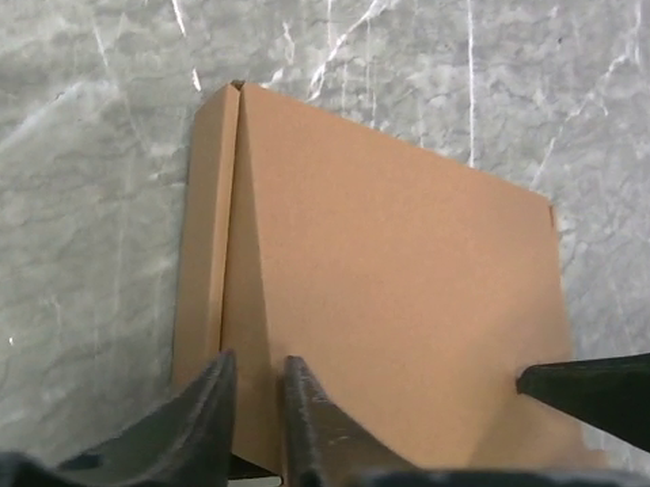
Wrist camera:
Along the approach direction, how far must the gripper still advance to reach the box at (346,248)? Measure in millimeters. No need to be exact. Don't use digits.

fifty-two millimetres

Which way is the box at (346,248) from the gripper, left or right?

right

